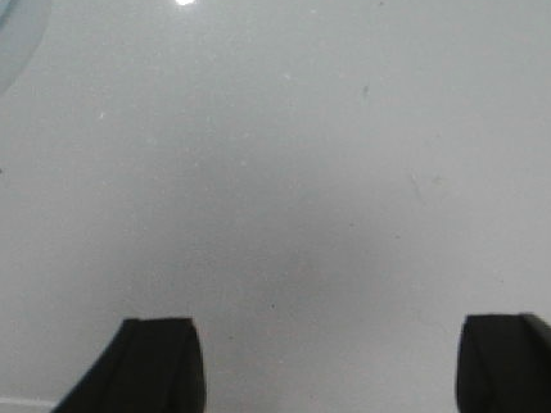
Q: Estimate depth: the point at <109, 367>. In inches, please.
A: roughly 3.9 in
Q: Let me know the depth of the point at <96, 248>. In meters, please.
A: roughly 0.334 m
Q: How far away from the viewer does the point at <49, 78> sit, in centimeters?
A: roughly 35.8 cm
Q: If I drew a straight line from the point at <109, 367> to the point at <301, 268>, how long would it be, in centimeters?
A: roughly 22.8 cm
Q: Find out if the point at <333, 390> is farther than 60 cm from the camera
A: nope
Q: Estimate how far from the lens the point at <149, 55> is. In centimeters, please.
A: roughly 35.7 cm
